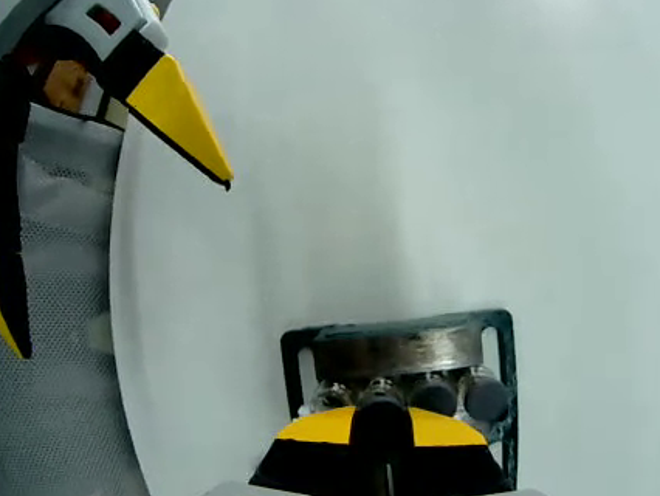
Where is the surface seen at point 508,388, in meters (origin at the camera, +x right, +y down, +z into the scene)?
(0.104, 0.085, 0.162)

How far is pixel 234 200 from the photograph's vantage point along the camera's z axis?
0.22m

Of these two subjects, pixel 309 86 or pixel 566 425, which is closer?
pixel 566 425

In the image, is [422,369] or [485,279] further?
[485,279]

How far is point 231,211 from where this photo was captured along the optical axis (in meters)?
0.22

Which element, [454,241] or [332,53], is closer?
[454,241]

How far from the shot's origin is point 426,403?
117 millimetres

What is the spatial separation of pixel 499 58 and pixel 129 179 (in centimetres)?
32.4

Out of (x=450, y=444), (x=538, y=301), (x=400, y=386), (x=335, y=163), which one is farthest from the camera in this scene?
(x=335, y=163)

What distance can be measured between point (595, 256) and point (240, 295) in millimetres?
241

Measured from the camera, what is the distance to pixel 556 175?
0.18m

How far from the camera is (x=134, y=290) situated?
0.23m

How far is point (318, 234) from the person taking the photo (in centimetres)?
20.6

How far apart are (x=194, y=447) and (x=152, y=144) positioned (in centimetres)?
24.5

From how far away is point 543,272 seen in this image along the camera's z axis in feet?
0.57

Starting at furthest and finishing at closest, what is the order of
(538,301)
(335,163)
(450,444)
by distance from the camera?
(335,163), (538,301), (450,444)

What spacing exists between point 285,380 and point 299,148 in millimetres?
152

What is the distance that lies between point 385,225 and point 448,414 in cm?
11.8

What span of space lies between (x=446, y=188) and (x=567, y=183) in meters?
0.09

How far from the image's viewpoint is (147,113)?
0.297ft

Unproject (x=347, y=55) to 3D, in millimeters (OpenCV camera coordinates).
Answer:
(10, -151, 226)

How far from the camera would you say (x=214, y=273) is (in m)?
0.21

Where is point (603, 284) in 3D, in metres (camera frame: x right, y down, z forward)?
(0.183, 0.025, 0.164)
